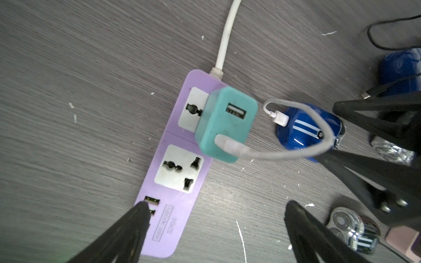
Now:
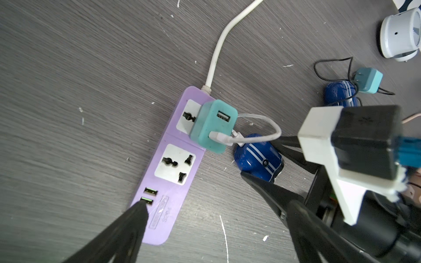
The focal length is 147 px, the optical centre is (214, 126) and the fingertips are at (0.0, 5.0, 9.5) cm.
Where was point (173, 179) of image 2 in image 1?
[178, 186]
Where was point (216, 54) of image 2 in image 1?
[229, 25]
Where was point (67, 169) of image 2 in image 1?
[65, 171]
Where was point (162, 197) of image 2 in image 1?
[166, 207]
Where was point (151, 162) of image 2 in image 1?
[150, 166]
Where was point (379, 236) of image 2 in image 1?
out of view
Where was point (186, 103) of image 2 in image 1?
[190, 93]
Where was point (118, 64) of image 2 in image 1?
[107, 48]
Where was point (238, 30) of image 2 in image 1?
out of view
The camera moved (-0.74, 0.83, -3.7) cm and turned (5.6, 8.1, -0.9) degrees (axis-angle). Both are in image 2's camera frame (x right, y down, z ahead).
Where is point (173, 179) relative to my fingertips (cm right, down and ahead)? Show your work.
Match in image 1: (178, 186)
Lens distortion: small
With the camera's turn undone = (178, 186) rotated by (-5.6, -8.1, 0.9) degrees = (151, 206)
Disparity in y = 206 − 179 = 27 px
Pixels from centre = 206 − 126 = 80 px
Depth = (focal length × move down − pixels from centre × move ahead) ÷ disparity = (147 × 0.83 − 80 × (-3.7)) ÷ 27 = (122.01 − (-296)) ÷ 27 = 418.01 ÷ 27 = 15.5 cm
Right of the camera ≈ -4.3 cm
Down from the camera ≈ 5.2 cm
Offset = (right, down, depth) − fingertips = (-4.3, 5.2, 15.5) − (0.0, 5.0, 9.5) = (-4.3, 0.2, 6.0) cm
Between the fingers? no
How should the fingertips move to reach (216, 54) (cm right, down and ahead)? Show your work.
Match in image 1: (229, 25)
Lens distortion: small
With the camera's turn undone = (229, 25) rotated by (-5.6, -8.1, 0.9) degrees = (209, 45)
Disparity in y = 45 − 54 = -9 px, too small to triangulate
Estimated depth ≈ 19.4 cm
Right of the camera ≈ 0.3 cm
Down from the camera ≈ -8.9 cm
Offset = (right, down, depth) − fingertips = (0.3, -8.9, 19.4) − (0.0, 5.0, 9.5) = (0.3, -13.9, 9.9) cm
Between the fingers? no
